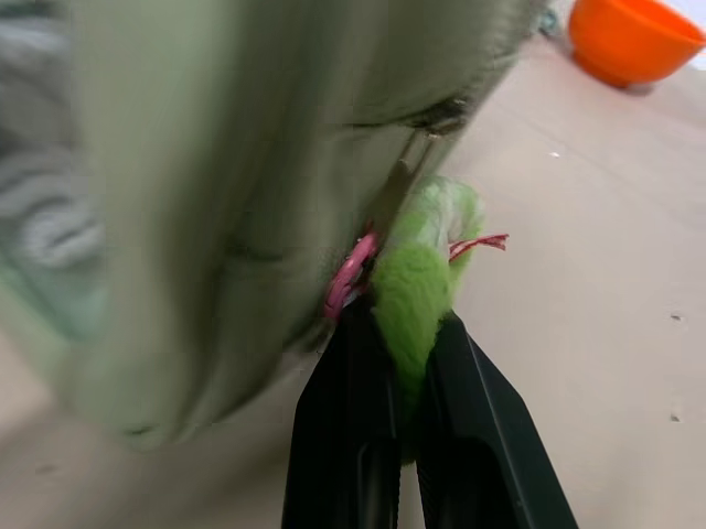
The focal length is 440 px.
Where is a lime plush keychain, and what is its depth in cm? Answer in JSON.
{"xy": [421, 276], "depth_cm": 7.1}
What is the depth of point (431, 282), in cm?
7.1
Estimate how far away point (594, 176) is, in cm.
26.1
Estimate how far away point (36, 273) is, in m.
0.094
